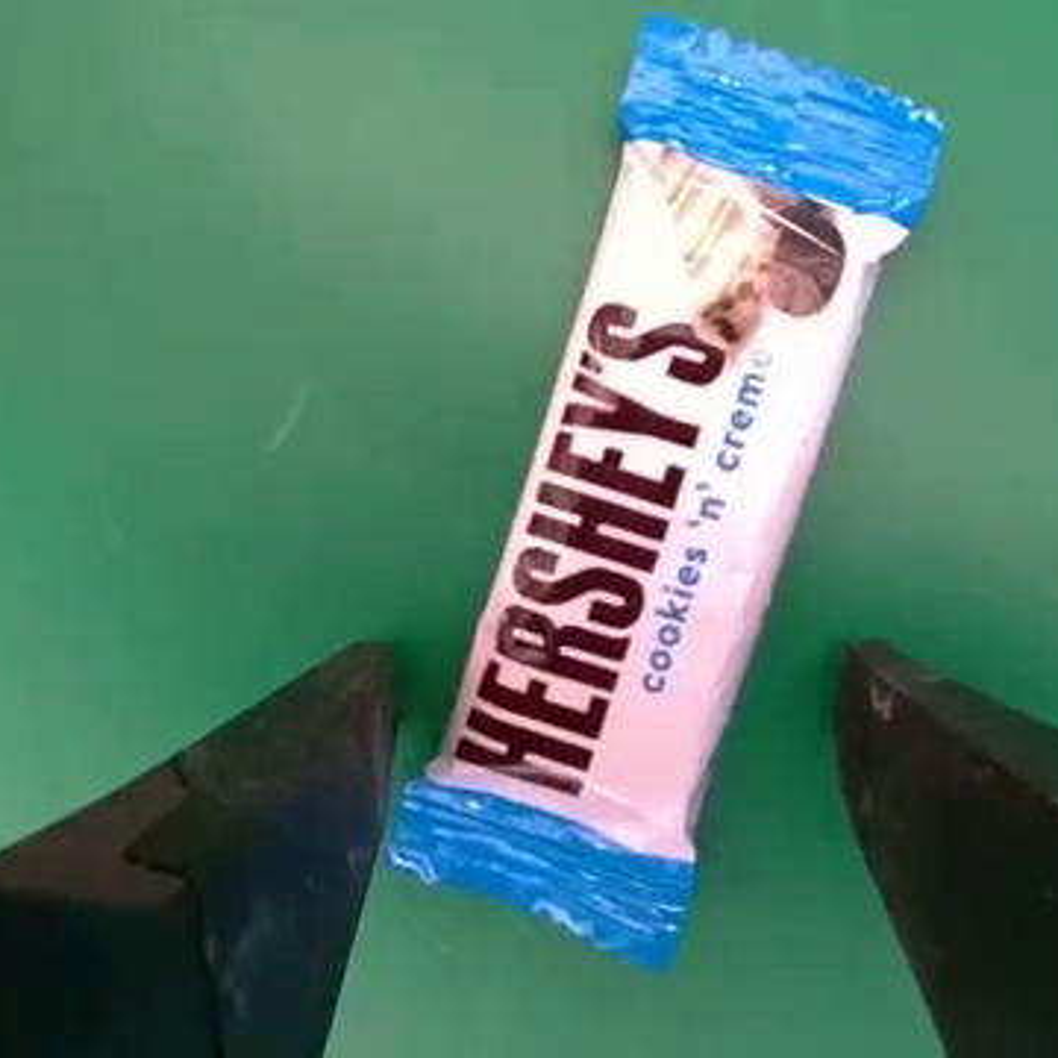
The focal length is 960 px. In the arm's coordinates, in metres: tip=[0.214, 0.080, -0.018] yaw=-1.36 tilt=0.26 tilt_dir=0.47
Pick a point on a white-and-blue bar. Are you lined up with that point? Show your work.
White-and-blue bar: at (668, 468)
Going straight down, the gripper lands at: (622, 687)
Gap right in the image ≈ 0.003 m
Gap up in the image ≈ 0.026 m
Image right, in the arm's axes = (cos(yaw), sin(yaw)) = (cos(-1.36), sin(-1.36)) = (0.209, -0.978)
Image up, in the arm's axes = (-sin(yaw), cos(yaw)) = (0.978, 0.209)
Move = gap right · image right + gap up · image up = 0.003 · (0.209, -0.978) + 0.026 · (0.978, 0.209) = (0.026, 0.002) m
Goal = tip + move = (0.214, 0.080) + (0.026, 0.002) = (0.240, 0.082) m
Distance to move = √(0.026² + 0.002²) = 0.026 m
Lined up (within 0.02 m)? 0.026 ≥ 0.02, so no
